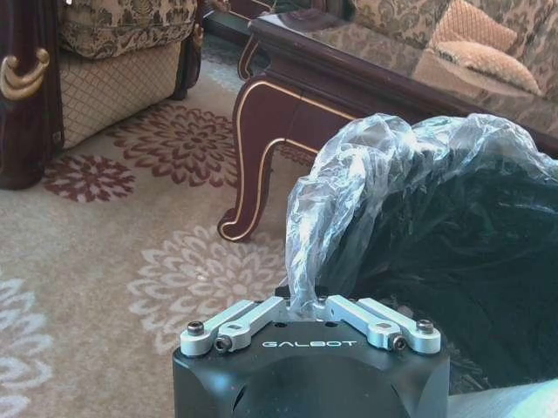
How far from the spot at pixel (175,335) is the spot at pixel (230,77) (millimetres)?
About 1615 mm
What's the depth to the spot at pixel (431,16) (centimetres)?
About 198.7 cm
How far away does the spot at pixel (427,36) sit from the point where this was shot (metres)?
About 2.020 m
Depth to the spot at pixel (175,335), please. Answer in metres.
About 0.633 m
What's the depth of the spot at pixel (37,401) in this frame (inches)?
About 19.5 in
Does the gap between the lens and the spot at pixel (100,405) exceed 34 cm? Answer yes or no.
Yes
